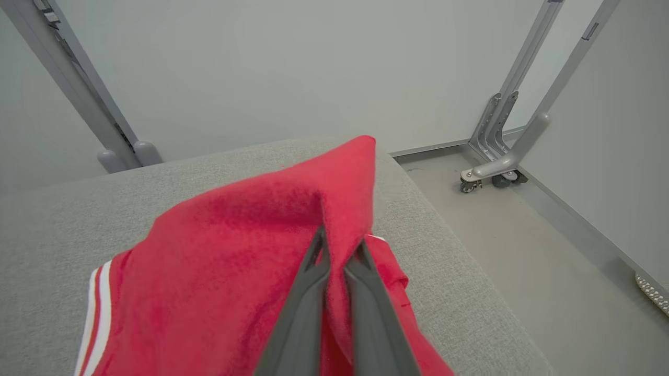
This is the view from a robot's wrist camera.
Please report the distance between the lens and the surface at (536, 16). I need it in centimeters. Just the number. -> 60.5
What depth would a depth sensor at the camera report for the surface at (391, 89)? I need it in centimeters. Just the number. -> 64.5
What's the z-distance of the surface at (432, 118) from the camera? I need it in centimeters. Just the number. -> 75.8
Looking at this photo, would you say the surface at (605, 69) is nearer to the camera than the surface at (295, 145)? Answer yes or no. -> no
